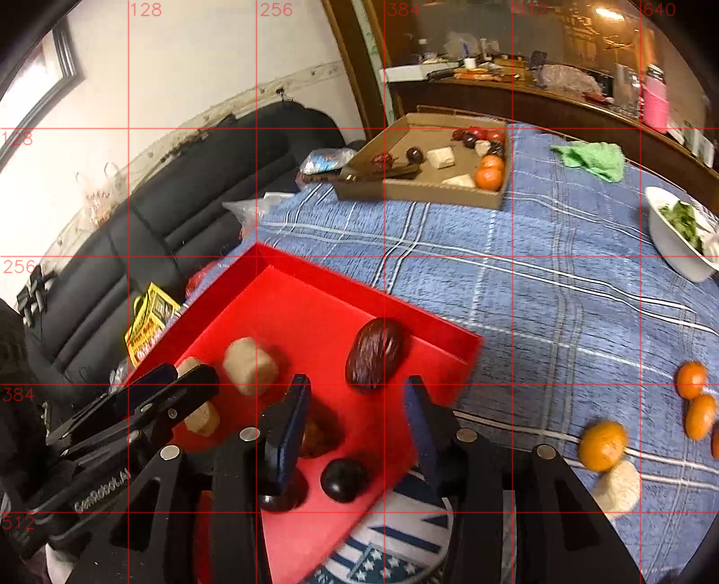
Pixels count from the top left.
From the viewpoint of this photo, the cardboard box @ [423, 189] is 265 millimeters away.
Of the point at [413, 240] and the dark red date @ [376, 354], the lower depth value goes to the dark red date @ [376, 354].
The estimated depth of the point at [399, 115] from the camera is 943 millimeters.
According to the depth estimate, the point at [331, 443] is 161 millimeters from the camera.
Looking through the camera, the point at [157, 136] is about 772 millimeters away.
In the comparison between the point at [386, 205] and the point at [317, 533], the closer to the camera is the point at [317, 533].
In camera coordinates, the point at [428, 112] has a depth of 798 millimeters.
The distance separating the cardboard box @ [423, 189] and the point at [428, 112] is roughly 827 millimeters.
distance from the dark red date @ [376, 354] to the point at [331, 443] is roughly 65 millimeters
